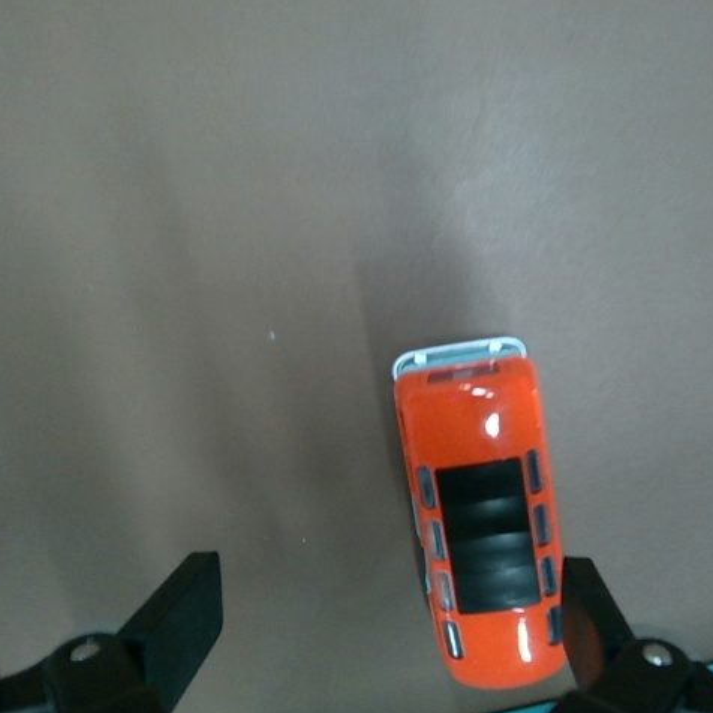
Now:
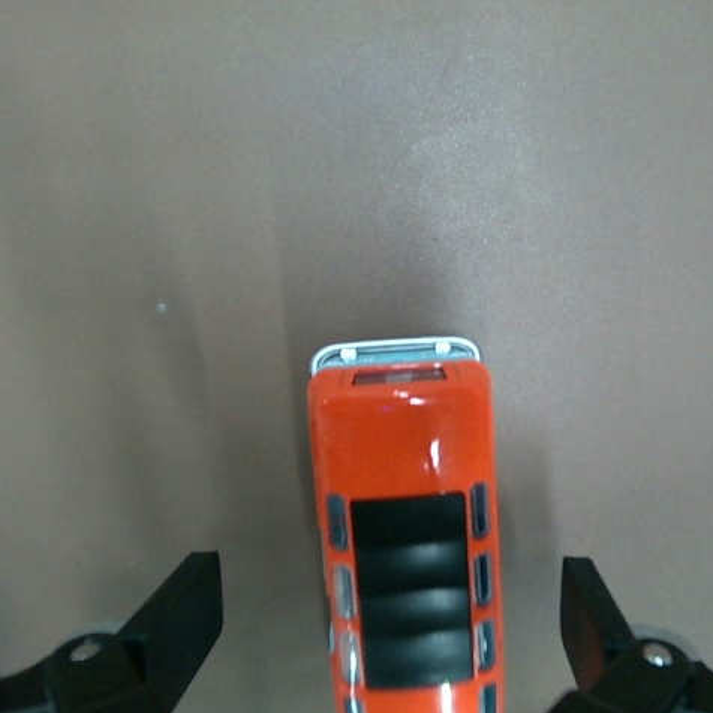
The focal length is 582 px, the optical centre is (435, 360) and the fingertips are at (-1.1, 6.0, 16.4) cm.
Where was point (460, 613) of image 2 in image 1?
[526, 551]
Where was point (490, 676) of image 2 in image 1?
[554, 599]
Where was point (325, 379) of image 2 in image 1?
[407, 380]
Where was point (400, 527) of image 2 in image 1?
[473, 487]
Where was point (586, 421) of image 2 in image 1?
[620, 396]
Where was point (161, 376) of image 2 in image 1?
[275, 389]
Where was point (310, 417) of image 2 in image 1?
[398, 409]
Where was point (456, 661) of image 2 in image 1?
[526, 588]
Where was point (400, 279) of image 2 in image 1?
[456, 294]
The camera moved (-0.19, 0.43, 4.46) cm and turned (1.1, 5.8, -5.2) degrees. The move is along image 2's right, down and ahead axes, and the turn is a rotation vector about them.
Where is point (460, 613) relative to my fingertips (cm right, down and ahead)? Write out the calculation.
In image 1: (526, 551)
Lens distortion: small
Corrected for the turn = (526, 551) rotated by (-1.1, -5.8, 5.2) degrees = (449, 566)
Shift in y = 566 - 613 = -47 px
Pixels from centre = 566 - 360 = 206 px
Depth = (focal length × move down - pixels from centre × move ahead) / shift = (582 × 0.43 - 206 × 4.46) / (-47) = (250.26 - 918.76) / (-47) = -668.5 / (-47) = 14.2 cm
Right of the camera = (x - centre x) × depth / focal length = (460 - 435) × 14.2 / 582 = 0.6 cm
Down from the camera = (y - centre y) × depth / focal length = (613 - 360) × 14.2 / 582 = 6.2 cm
From the fingertips = (right, down, depth) - fingertips = (0.6, 6.2, 14.2) - (-1.1, 6.0, 16.4) = (1.7, 0.2, -2.2) cm
Between the fingers? yes
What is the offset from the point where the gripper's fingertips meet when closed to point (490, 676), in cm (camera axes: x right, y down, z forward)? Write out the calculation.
In image 1: (554, 599)
Lens distortion: small
Corrected for the turn = (554, 599) rotated by (-1.1, -5.8, 5.2) degrees = (472, 616)
Shift in y = 616 - 676 = -60 px
Pixels from centre = 616 - 360 = 256 px
Depth = (focal length × move down - pixels from centre × move ahead) / shift = (582 × 0.43 - 256 × 4.46) / (-60) = (250.26 - 1141.76) / (-60) = -891.5 / (-60) = 14.9 cm
Right of the camera = (x - centre x) × depth / focal length = (490 - 435) × 14.9 / 582 = 1.4 cm
Down from the camera = (y - centre y) × depth / focal length = (676 - 360) × 14.9 / 582 = 8.1 cm
From the fingertips = (right, down, depth) - fingertips = (1.4, 8.1, 14.9) - (-1.1, 6.0, 16.4) = (2.5, 2.1, -1.5) cm
Between the fingers? no
